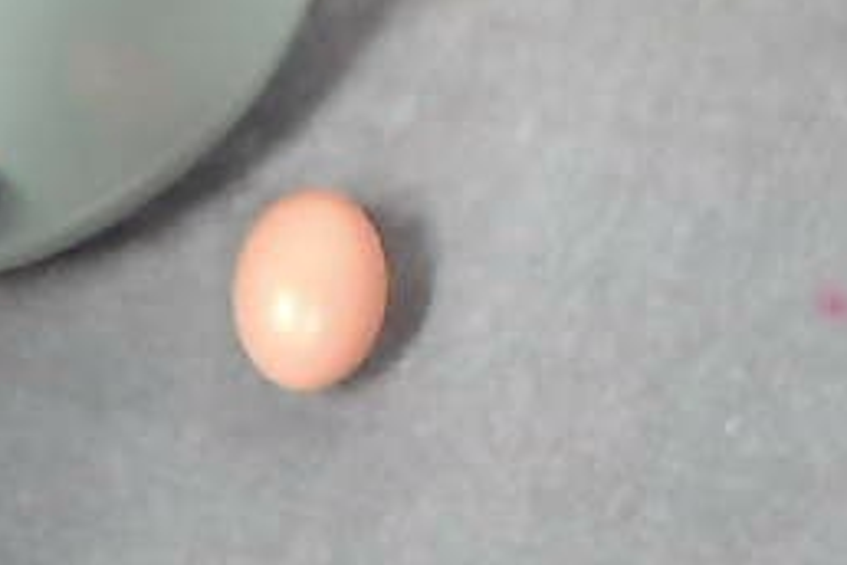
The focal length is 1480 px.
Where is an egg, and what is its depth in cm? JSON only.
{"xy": [313, 274], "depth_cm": 39.8}
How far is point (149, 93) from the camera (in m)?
0.409
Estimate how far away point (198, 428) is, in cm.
42.4
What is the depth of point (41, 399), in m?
0.439
